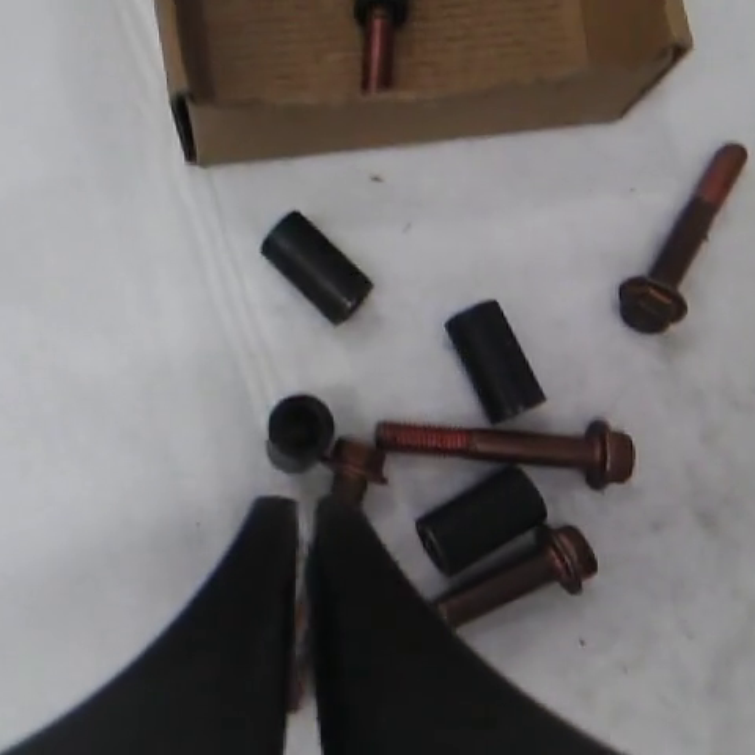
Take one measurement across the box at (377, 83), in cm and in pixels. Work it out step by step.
Physical size ~ 15.1 cm
Edges: (167, 83), (656, 83)
Size in pixels = 656 - 167 = 489 px
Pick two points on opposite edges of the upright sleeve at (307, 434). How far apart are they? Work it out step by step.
Physical size ~ 1.8 cm
Edges: (268, 434), (334, 434)
Size in pixels = 334 - 268 = 66 px
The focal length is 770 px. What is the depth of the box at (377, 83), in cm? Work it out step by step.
Distance from the camera = focal length * physical size / size in pixels = 770 * 15.1 / 489 = 23.8 cm
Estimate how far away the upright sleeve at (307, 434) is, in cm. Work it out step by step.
Distance from the camera = focal length * physical size / size in pixels = 770 * 1.8 / 66 = 21.0 cm
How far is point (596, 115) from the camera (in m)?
0.261
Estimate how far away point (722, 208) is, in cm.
26.2
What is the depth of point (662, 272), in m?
0.244
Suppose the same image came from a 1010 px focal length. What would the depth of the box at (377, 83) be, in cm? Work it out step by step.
Distance from the camera = focal length * physical size / size in pixels = 1010 * 15.1 / 489 = 31.2 cm
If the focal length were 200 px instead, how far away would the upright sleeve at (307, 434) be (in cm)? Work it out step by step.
Distance from the camera = focal length * physical size / size in pixels = 200 * 1.8 / 66 = 5.5 cm
